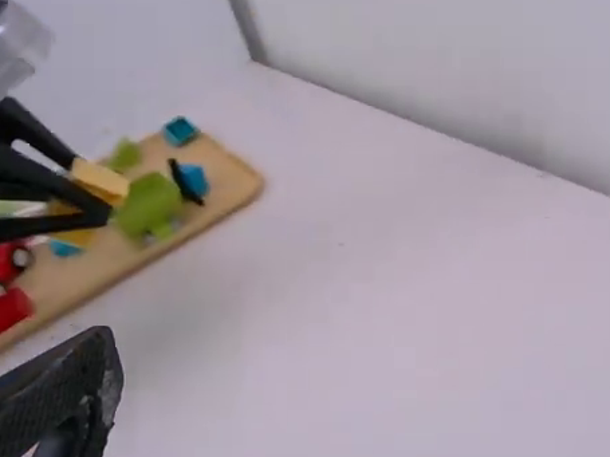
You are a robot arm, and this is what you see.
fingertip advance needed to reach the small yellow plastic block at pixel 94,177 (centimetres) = 19
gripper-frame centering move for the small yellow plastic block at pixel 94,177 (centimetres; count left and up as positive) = (+16, -7)
